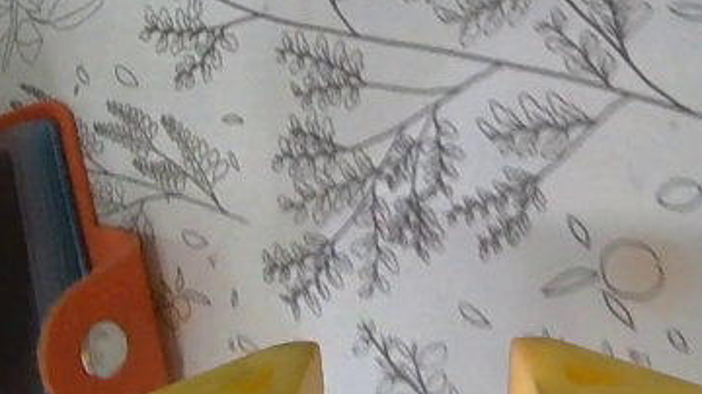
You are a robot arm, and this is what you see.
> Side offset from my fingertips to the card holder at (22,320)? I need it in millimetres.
81 to the left
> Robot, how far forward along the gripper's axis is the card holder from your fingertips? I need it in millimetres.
53
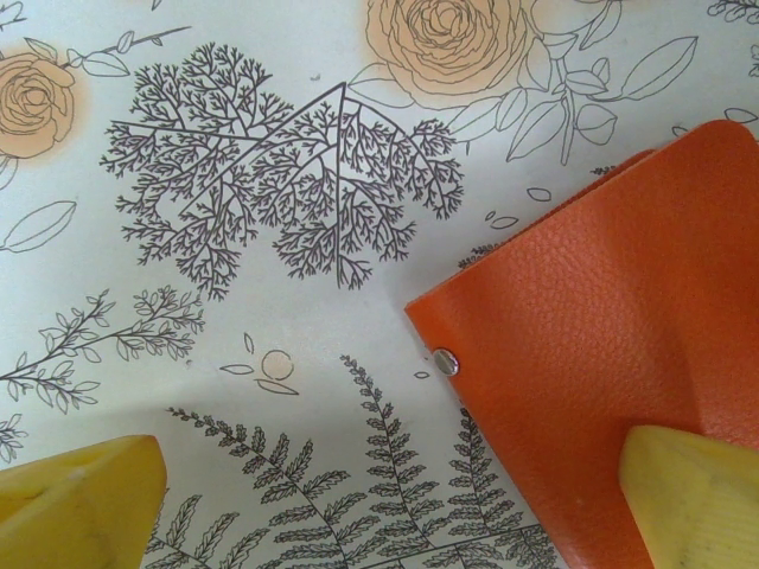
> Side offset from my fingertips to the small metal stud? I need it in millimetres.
11 to the right
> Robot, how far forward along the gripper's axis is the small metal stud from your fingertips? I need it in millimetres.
10
